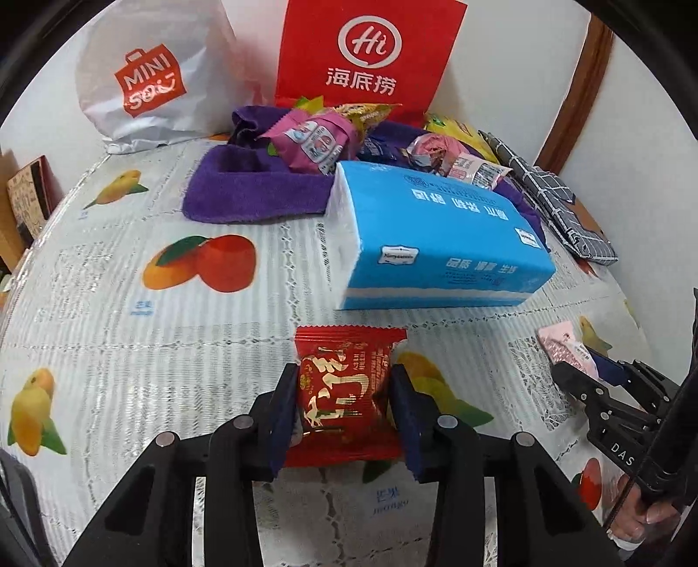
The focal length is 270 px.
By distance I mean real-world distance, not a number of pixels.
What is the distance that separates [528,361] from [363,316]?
0.132 meters

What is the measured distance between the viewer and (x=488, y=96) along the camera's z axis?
0.385 meters

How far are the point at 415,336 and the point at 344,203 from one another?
0.088 m

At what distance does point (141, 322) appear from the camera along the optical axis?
126mm

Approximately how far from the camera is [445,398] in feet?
0.451

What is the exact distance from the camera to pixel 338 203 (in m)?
0.153

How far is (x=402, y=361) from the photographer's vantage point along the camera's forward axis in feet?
0.483

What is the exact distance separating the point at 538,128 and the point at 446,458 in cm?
78.1

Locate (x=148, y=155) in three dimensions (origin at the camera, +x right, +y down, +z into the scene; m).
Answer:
(-0.250, -0.188, 0.236)

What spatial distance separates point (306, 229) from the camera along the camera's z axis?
196 millimetres

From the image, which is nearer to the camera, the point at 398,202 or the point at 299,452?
the point at 299,452

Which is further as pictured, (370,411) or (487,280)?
(487,280)

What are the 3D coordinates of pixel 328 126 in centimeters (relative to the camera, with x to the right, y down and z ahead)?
(-1.2, -13.7, 17.6)

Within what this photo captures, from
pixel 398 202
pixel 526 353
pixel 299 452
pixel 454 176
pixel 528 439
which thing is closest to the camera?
pixel 528 439

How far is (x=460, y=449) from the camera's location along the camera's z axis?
0.205ft

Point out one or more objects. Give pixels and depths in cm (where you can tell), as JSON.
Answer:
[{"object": "red snack packet", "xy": [344, 392], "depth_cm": 10.2}, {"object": "purple towel", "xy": [253, 192], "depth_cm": 16.7}, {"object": "blue tissue pack", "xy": [436, 244], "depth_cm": 12.4}, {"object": "white plastic bag", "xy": [148, 78]}, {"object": "red paper bag", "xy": [366, 57]}, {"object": "fruit-print tablecloth", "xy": [174, 349], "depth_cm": 12.3}]

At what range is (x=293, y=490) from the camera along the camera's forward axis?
0.094m

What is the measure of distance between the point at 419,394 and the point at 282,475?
6.9cm
